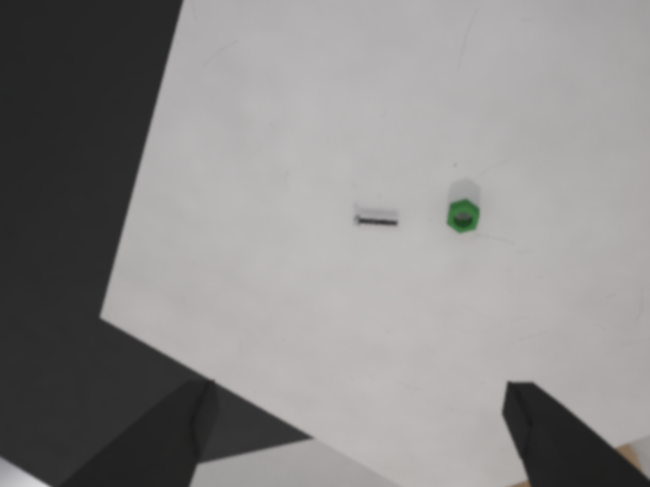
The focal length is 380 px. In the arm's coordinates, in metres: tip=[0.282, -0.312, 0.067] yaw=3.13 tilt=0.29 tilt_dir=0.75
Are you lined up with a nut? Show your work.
Nut: at (463, 223)
Going straight down, the gripper lands at: (407, 201)
Offset right in the picture ≈ 0.032 m
Offset up in the picture ≈ -0.008 m
Picture right, in the arm's axes = (cos(yaw), sin(yaw)) = (cos(3.13), sin(3.13)) = (-1.000, 0.012)
Picture up, in the arm's axes = (-sin(yaw), cos(yaw)) = (-0.012, -1.000)
Move = offset right * picture right + offset up * picture up = 0.032 * (-1.000, 0.012) + (-0.008) * (-0.012, -1.000) = (-0.032, 0.008) m
New position = tip + move = (0.282, -0.312) + (-0.032, 0.008) = (0.250, -0.304) m
Length of the move = sqrt((-0.032)^2 + 0.008^2) = 0.033 m
Lined up (within 0.02 m)? 0.033 >= 0.02, so no
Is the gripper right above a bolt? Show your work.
Bolt: at (374, 221)
Going straight down, the gripper lands at: (407, 201)
Offset right in the picture ≈ -0.018 m
Offset up in the picture ≈ -0.014 m
Picture right, in the arm's axes = (cos(yaw), sin(yaw)) = (cos(3.13), sin(3.13)) = (-1.000, 0.012)
Picture up, in the arm's axes = (-sin(yaw), cos(yaw)) = (-0.012, -1.000)
Move = offset right * picture right + offset up * picture up = -0.018 * (-1.000, 0.012) + (-0.014) * (-0.012, -1.000) = (0.018, 0.014) m
New position = tip + move = (0.282, -0.312) + (0.018, 0.014) = (0.300, -0.298) m
Length of the move = sqrt(0.018^2 + 0.014^2) = 0.023 m
Lined up (within 0.02 m)? 0.023 >= 0.02, so no
